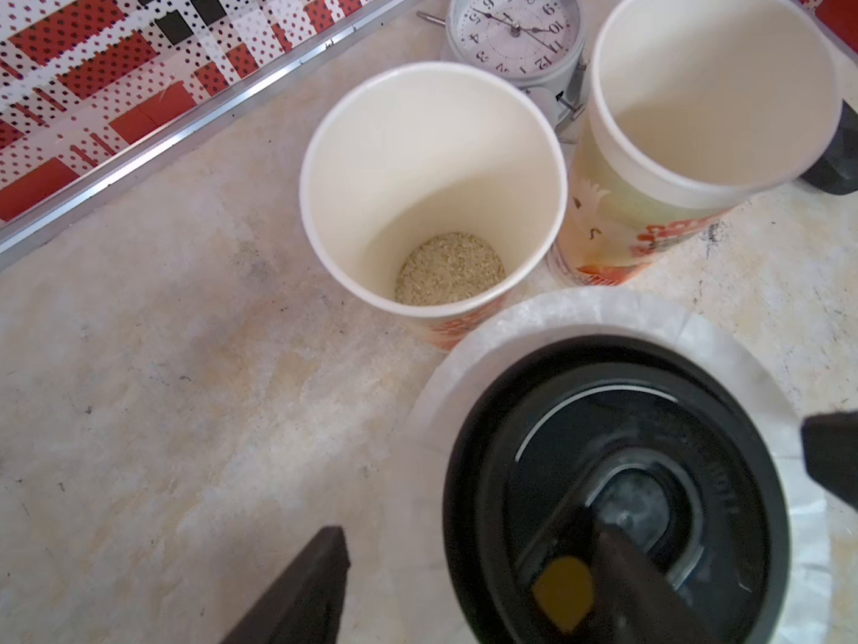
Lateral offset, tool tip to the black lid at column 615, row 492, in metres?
0.036 m right, roughly.
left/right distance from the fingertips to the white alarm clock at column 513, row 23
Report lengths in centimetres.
Roughly 3.5 cm right.
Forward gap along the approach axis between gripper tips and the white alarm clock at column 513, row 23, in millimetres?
301 mm ahead.
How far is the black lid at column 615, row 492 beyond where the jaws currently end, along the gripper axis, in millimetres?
Approx. 7 mm.
